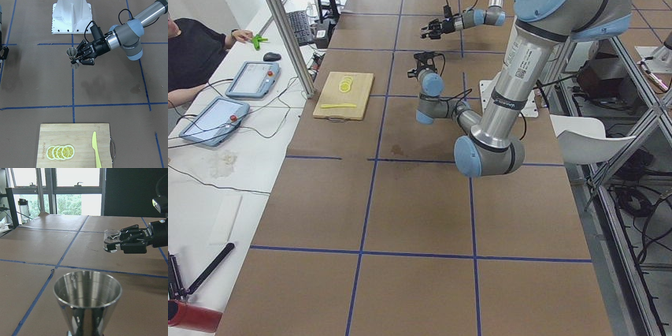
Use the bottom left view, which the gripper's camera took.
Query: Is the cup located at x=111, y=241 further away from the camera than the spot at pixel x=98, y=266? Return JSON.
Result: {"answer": false}
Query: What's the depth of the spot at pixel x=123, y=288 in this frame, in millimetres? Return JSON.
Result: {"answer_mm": 483}
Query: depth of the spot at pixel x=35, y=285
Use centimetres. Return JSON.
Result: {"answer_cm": 48.9}
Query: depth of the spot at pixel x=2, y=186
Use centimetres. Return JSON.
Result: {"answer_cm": 103.5}
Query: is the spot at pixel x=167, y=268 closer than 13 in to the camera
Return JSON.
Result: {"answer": false}
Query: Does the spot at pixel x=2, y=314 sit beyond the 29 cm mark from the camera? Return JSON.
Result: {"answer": true}
